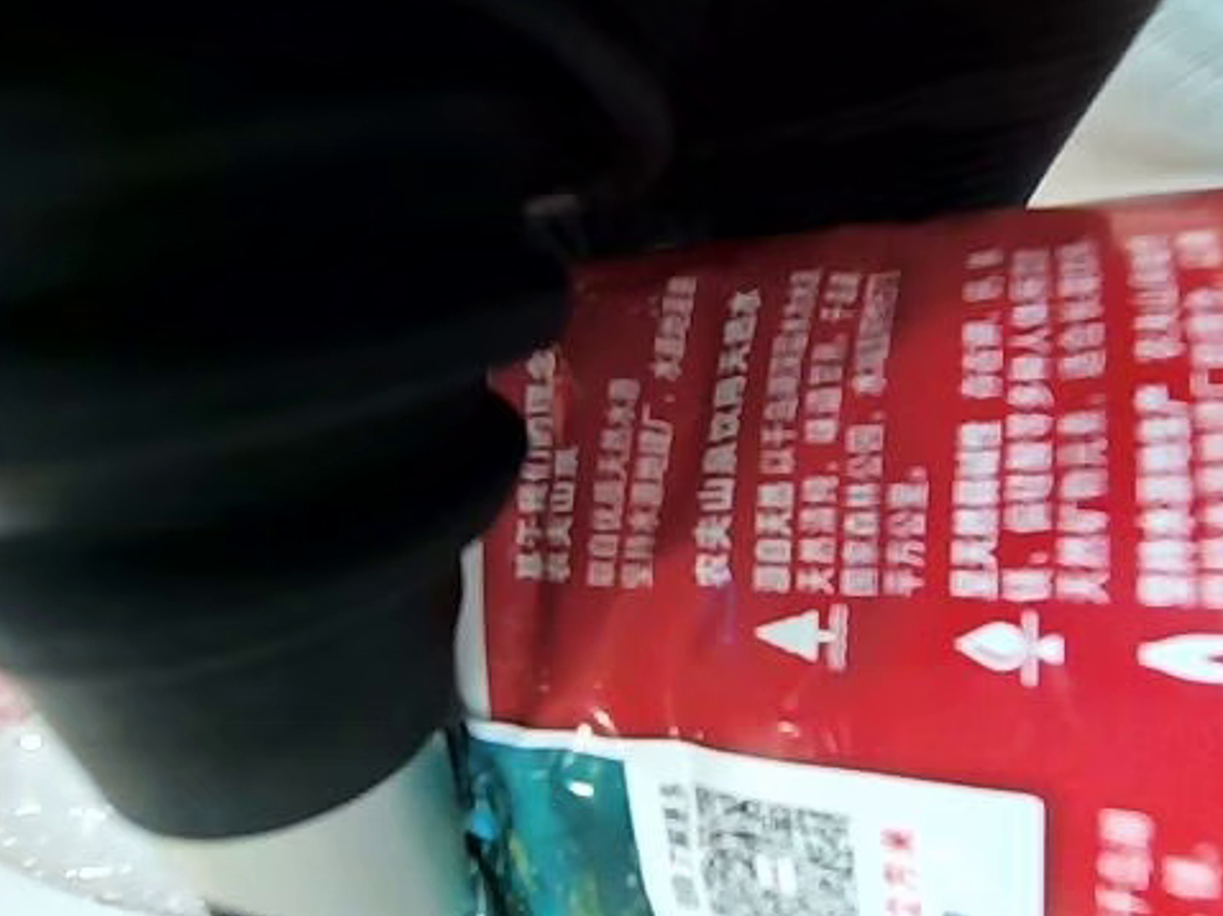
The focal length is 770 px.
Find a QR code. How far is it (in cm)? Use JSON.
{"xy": [776, 863], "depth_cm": 6.1}
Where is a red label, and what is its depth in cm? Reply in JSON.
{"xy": [1042, 505], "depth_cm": 5.5}
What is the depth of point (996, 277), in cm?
6.1
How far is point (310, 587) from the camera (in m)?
0.049
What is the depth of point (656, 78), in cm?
5.5
